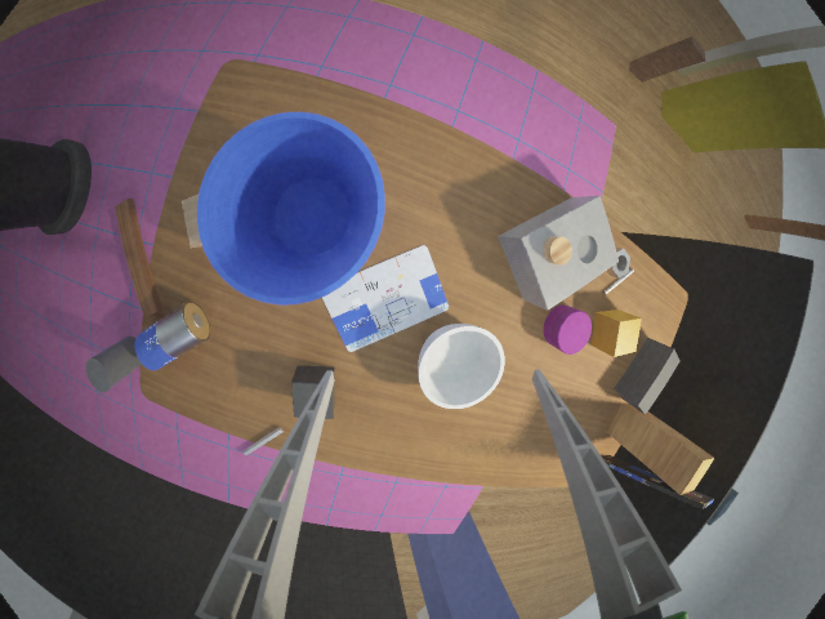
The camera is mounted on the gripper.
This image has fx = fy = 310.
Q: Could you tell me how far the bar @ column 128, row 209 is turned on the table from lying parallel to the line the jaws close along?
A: 76°
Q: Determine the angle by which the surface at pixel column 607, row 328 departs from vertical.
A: 0°
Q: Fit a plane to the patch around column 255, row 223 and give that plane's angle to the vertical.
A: 8°
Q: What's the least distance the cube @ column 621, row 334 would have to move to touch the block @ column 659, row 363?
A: 5.6 centimetres
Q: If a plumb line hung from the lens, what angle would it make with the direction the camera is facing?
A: 18°
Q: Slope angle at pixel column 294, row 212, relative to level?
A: 0°
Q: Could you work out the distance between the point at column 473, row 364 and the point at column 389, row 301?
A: 9.0 centimetres
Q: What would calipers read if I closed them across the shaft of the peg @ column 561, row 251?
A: 2.0 centimetres
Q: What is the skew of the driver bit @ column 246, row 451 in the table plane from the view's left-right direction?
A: 34°
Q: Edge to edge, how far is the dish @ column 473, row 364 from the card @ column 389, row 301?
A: 1.1 centimetres
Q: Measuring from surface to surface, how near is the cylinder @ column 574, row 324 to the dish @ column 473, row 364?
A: 5.6 centimetres
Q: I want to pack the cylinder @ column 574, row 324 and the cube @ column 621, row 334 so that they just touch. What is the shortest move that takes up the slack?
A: 2.6 centimetres
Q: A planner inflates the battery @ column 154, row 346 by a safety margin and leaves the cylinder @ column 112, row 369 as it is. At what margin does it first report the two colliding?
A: 2.0 centimetres
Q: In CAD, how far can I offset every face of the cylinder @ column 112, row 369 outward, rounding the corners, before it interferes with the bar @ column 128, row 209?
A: 3.1 centimetres
